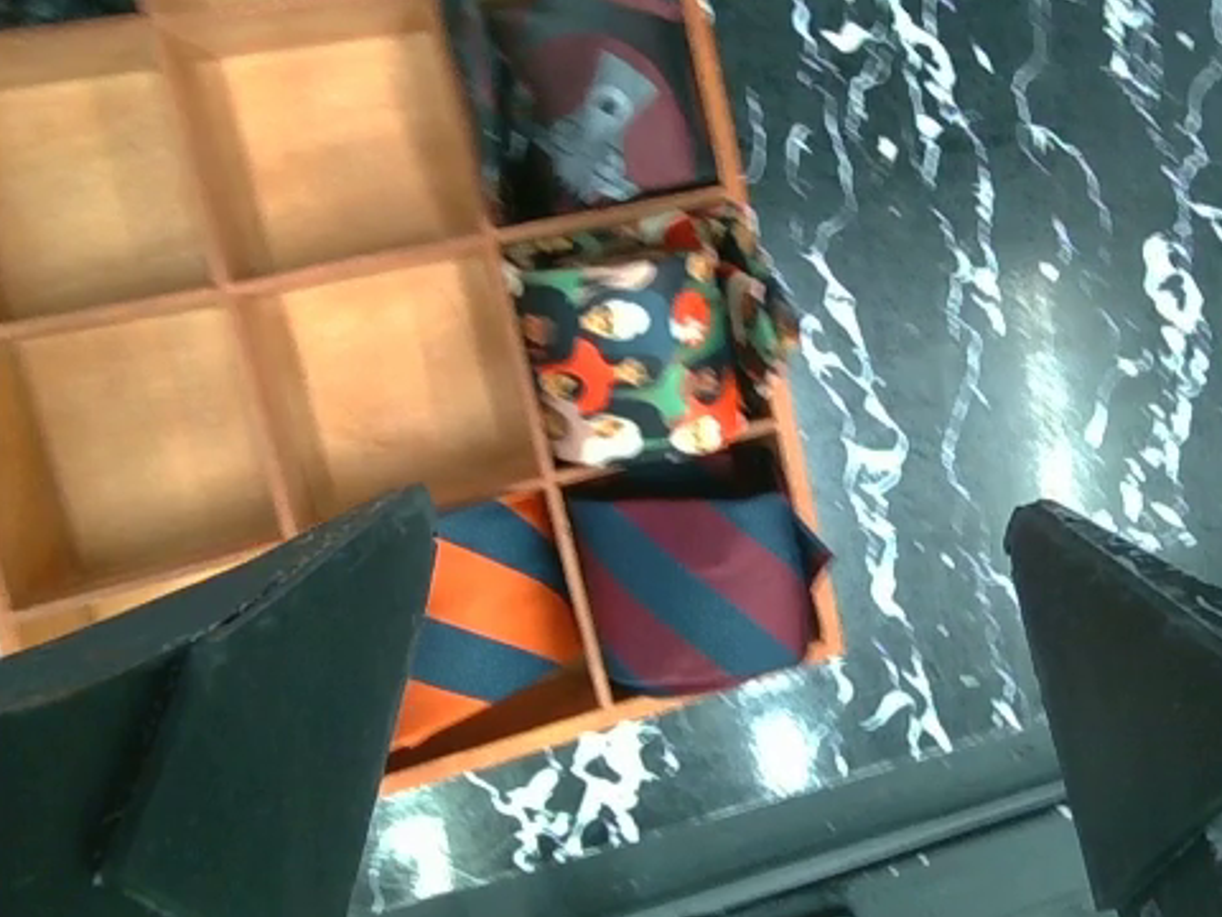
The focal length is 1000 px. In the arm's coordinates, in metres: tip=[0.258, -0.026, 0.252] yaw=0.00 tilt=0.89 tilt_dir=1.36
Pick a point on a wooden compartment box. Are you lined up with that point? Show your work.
Wooden compartment box: pixel (133, 378)
Spot straight below the gripper: (590, 444)
Offset right in the image: about -0.152 m
Offset up in the image: about 0.020 m
Image right, in the arm's axes = (cos(yaw), sin(yaw)) = (cos(0.00), sin(0.00)) = (1.000, 0.000)
Image up, in the arm's axes = (-sin(yaw), cos(yaw)) = (0.000, 1.000)
Move = offset right * image right + offset up * image up = -0.152 * (1.000, 0.000) + 0.020 * (0.000, 1.000) = (-0.152, 0.020) m
Goal = tip + move = (0.258, -0.026) + (-0.152, 0.020) = (0.106, -0.006) m
Distance to move = sqrt((-0.152)^2 + 0.020^2) = 0.153 m
Lined up (within 0.02 m)? 0.153 >= 0.02, so no
